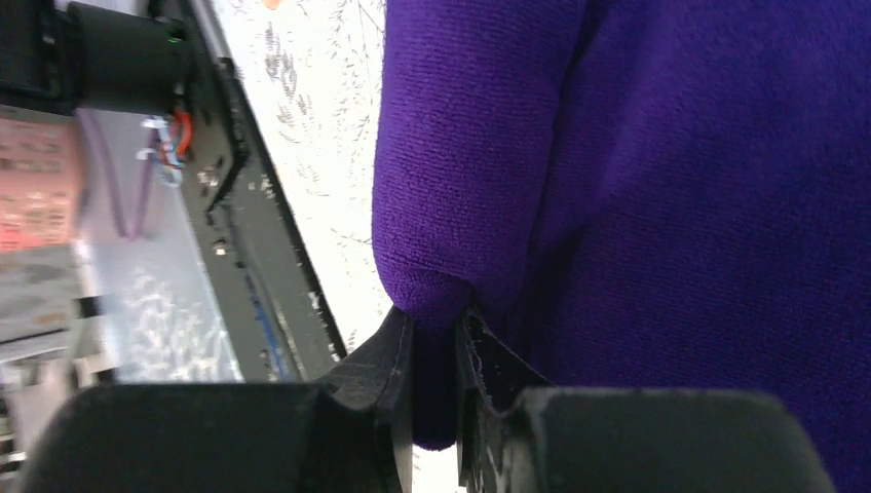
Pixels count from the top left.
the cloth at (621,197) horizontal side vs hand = right
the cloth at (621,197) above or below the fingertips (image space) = above
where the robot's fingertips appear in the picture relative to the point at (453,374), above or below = above
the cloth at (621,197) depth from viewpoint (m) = 0.115
